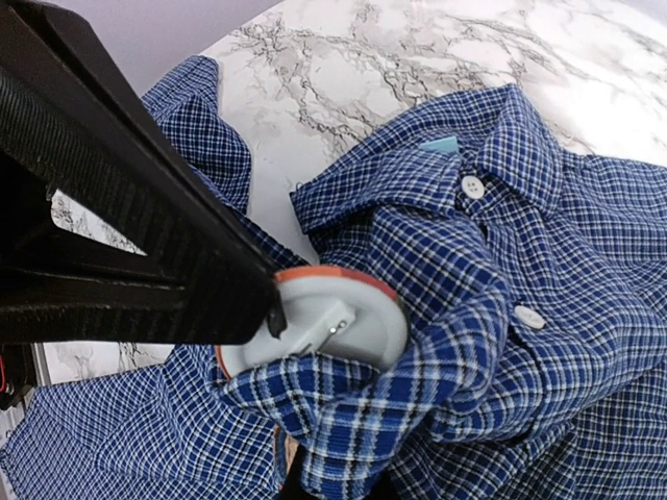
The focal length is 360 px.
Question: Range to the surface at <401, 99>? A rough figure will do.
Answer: Around 10 in.

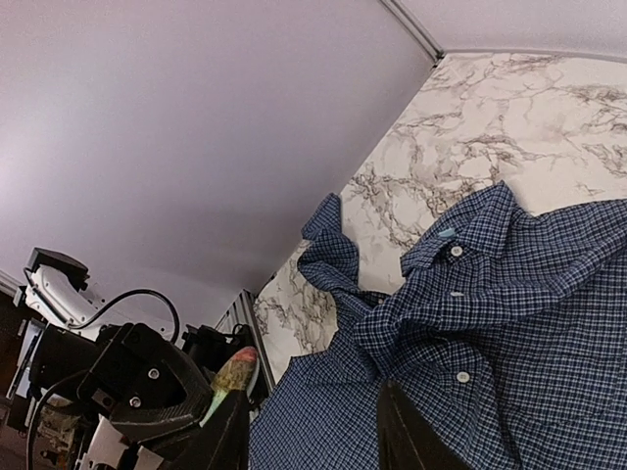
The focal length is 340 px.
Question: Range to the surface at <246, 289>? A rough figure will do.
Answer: Around 31 in.

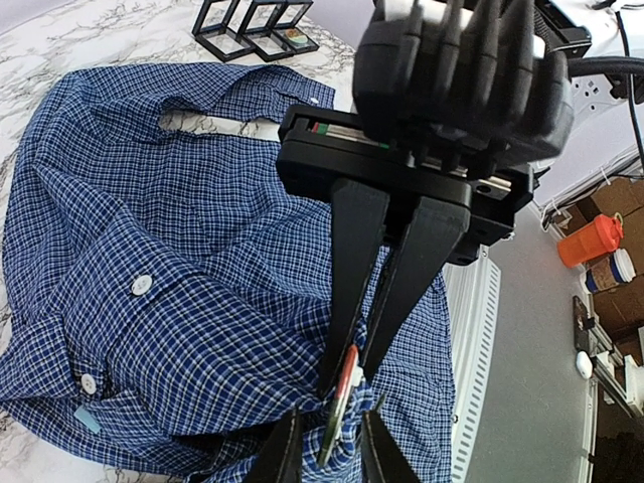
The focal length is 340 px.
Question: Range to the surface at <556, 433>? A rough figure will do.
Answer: Around 17 in.

